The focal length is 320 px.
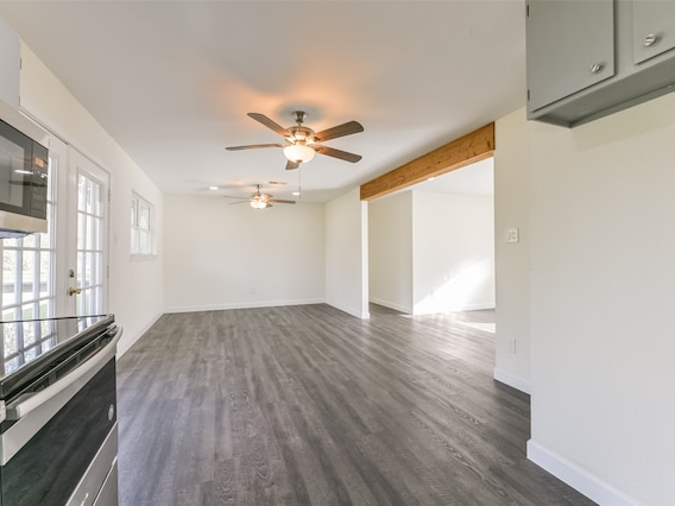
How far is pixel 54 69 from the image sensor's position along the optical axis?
6.95ft

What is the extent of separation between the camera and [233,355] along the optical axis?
3905mm

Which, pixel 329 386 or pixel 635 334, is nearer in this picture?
pixel 635 334

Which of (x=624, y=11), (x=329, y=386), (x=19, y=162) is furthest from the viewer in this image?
(x=329, y=386)

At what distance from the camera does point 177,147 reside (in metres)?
3.68

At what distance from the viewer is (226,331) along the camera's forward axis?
5100 mm

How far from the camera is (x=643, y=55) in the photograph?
122cm

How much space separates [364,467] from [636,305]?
1.59m

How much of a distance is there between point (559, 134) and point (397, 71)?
1.07 m

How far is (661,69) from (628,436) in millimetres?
1555

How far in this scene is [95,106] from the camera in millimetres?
2647

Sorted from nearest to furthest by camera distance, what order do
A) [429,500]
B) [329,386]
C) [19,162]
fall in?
[19,162] < [429,500] < [329,386]

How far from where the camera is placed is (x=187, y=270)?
272 inches

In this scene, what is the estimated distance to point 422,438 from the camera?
7.01 ft

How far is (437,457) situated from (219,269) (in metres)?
6.17

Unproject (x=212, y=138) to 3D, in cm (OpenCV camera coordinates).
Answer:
(-130, -119, 335)

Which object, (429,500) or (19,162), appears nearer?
(19,162)

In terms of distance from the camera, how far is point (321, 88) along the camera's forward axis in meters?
2.37

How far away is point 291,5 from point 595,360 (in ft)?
7.59

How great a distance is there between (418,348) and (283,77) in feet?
11.2

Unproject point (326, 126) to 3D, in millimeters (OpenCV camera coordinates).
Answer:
(-108, -1203, 3079)

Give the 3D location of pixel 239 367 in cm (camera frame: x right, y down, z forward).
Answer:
(-106, 123, 348)
